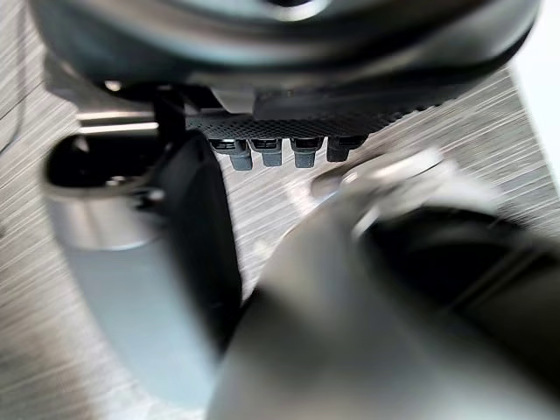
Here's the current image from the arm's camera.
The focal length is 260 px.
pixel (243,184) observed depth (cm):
65.1
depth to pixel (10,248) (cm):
80.4
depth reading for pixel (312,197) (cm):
63.2
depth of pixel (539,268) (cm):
6.8
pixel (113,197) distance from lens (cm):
4.4
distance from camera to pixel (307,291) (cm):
7.2
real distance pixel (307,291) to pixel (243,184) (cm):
59.6
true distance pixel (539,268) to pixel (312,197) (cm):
56.7
